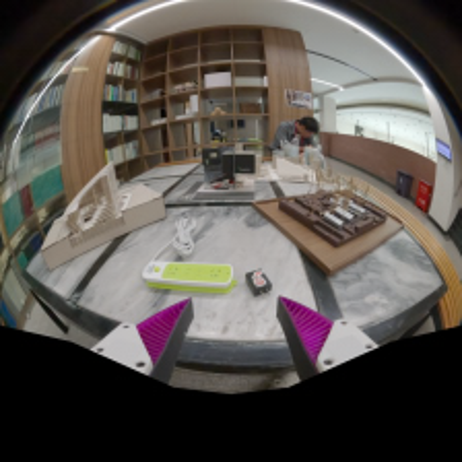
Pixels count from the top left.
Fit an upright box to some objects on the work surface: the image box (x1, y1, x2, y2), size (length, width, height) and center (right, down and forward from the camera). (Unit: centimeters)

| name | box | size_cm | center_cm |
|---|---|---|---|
| small black box | [245, 270, 272, 297] | [5.3, 3.8, 2.3] | [5.3, 10.7, 35.0] |
| green power strip | [142, 260, 237, 293] | [19.5, 5.6, 3.1] | [-9.1, 10.1, 36.3] |

